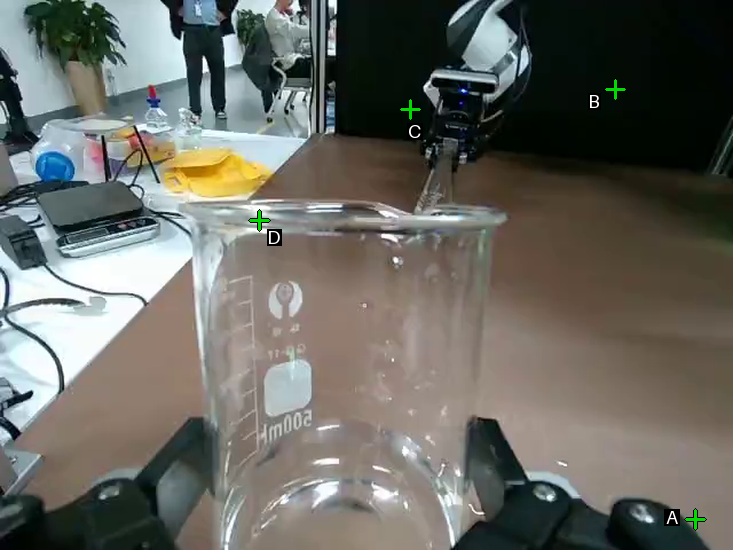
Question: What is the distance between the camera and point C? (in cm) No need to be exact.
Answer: about 130 cm

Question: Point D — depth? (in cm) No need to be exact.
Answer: about 13 cm

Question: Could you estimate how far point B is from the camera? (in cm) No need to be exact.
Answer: about 120 cm

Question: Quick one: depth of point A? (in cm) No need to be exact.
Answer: about 36 cm

